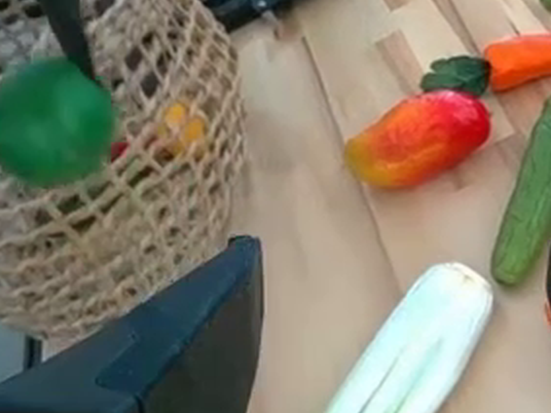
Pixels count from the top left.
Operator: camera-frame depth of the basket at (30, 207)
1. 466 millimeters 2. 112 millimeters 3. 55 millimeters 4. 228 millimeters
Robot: 1. 466 millimeters
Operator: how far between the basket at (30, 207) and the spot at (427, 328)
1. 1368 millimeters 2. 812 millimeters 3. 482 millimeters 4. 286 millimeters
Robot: 4. 286 millimeters
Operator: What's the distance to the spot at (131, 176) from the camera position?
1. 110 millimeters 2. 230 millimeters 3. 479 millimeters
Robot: 3. 479 millimeters
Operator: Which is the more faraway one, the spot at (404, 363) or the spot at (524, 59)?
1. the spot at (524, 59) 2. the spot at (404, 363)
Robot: 1. the spot at (524, 59)
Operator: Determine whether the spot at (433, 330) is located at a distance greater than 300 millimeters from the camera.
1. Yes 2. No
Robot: 1. Yes
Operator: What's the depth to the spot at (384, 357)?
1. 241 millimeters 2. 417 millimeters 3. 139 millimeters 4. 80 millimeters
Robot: 2. 417 millimeters
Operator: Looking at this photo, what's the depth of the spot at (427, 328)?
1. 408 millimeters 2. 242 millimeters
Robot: 1. 408 millimeters
